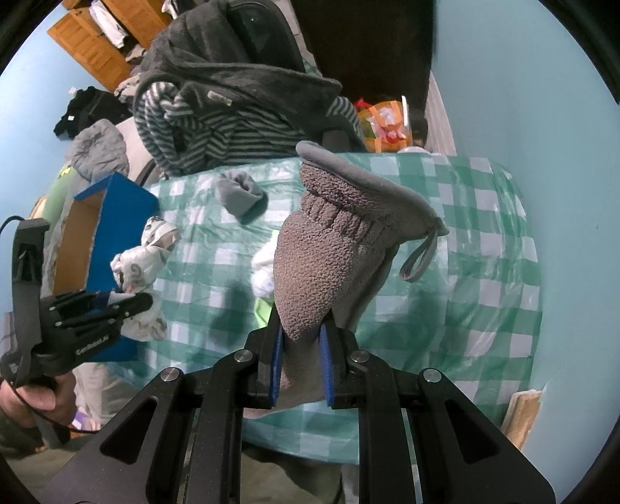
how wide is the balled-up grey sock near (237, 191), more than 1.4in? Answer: yes
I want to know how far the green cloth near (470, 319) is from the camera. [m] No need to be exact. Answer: about 0.21m
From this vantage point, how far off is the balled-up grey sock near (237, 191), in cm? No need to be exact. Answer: about 29cm
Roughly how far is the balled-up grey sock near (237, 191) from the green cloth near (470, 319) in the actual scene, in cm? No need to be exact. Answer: about 32cm
